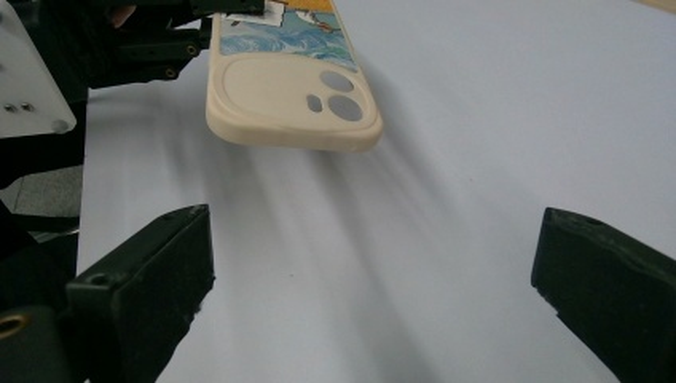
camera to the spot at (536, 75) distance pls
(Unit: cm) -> It's about 27.1 cm away.
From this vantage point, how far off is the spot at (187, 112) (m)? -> 0.339 m, roughly.
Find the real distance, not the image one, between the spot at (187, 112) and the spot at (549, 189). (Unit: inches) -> About 12.3 in, straight-line.
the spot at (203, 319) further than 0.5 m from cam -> no
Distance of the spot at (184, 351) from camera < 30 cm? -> yes
